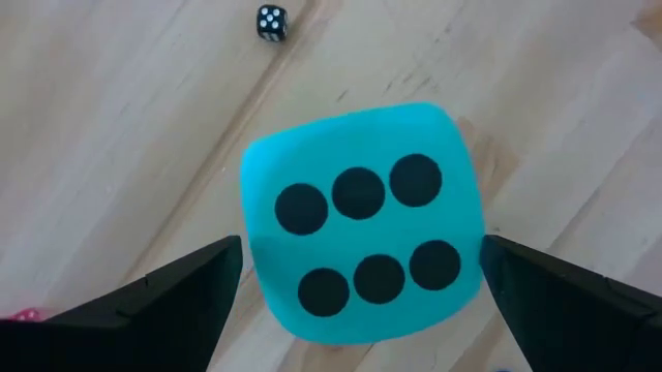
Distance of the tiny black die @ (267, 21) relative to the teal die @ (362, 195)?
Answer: 0.112 m
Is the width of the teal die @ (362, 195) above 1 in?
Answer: yes
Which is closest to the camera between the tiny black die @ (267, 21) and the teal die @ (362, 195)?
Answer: the teal die
